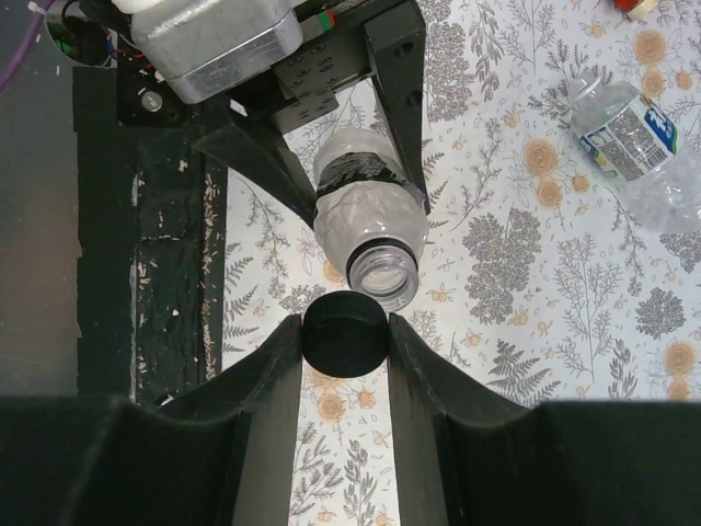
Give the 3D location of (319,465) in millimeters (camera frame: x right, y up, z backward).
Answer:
(-34, -211, -458)

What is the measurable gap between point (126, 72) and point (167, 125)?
62mm

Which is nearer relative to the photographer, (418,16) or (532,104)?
(418,16)

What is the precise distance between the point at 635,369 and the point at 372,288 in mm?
450

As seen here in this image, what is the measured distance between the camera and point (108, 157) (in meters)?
0.427

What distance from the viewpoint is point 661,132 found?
1.356 feet

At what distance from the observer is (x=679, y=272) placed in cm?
49.4

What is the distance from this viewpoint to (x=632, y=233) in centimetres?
48.7

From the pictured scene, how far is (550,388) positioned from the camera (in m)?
0.482

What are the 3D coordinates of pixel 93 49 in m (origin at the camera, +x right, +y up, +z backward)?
(-0.254, 0.215, -0.420)

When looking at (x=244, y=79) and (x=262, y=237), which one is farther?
(x=262, y=237)

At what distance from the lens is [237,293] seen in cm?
44.3

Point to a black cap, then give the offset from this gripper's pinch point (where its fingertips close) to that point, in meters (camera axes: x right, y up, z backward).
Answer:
(345, 330), offset (0.000, -0.001, 0.011)

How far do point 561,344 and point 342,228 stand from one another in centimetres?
38.6

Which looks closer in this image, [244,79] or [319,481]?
[244,79]

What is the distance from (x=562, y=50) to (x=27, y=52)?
1.813 ft

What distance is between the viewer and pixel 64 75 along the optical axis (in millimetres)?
420

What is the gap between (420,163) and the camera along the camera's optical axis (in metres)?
0.226
